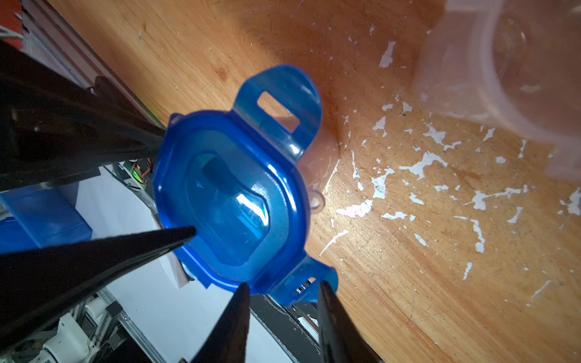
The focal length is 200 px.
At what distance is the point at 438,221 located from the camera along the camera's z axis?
0.632 feet

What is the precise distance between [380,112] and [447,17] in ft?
0.246

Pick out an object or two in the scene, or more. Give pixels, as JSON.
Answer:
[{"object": "open clear plastic cup", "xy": [503, 79]}]

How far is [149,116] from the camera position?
0.306 m

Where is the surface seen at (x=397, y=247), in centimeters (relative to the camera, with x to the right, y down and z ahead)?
(11.9, 6.9, 21.4)

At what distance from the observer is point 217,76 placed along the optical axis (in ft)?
0.800

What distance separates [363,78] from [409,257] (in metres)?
0.175

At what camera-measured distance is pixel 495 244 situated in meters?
0.180

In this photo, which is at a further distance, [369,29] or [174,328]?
[174,328]

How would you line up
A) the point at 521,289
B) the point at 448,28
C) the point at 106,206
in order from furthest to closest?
the point at 106,206, the point at 521,289, the point at 448,28

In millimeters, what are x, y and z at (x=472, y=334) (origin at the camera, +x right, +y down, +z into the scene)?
(192, 150, 207)

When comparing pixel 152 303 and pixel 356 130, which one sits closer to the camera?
pixel 356 130

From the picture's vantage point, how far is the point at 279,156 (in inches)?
3.45

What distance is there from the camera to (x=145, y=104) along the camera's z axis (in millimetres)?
303

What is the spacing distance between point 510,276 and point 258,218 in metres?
0.241

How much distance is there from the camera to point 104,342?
2.017 ft

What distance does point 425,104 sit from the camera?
17.3 centimetres

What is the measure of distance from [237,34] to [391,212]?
0.239 m
